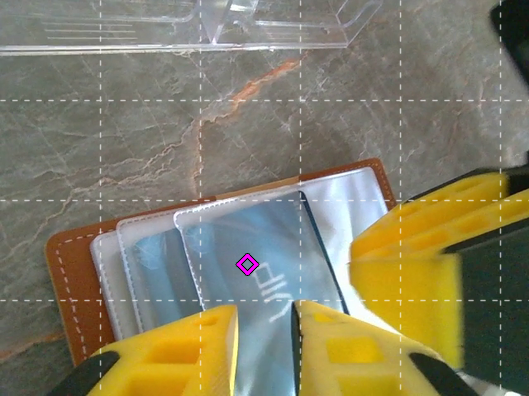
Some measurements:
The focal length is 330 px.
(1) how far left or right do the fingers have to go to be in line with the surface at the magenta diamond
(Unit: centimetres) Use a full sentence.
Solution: The side-to-side move that centers the gripper on the surface at the magenta diamond is 0.6 cm left.
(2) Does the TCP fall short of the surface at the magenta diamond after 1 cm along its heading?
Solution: yes
